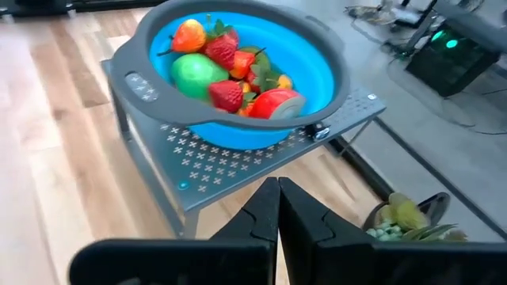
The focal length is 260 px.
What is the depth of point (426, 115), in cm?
220.0
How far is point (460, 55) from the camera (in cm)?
225.5
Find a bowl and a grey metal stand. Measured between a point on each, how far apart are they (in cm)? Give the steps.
Bowl: at (302, 43), depth: about 29.8 cm
Grey metal stand: at (204, 170), depth: about 24.7 cm
Offset across the image: about 17.5 cm
Depth offset = 29.8 - 24.7 = 5.1 cm
Total distance = sqrt(offset across the image^2 + depth offset^2) = sqrt(17.5^2 + 5.1^2) = 18.2 cm
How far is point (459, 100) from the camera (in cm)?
245.2
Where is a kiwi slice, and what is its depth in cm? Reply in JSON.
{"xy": [261, 58], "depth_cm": 29.5}
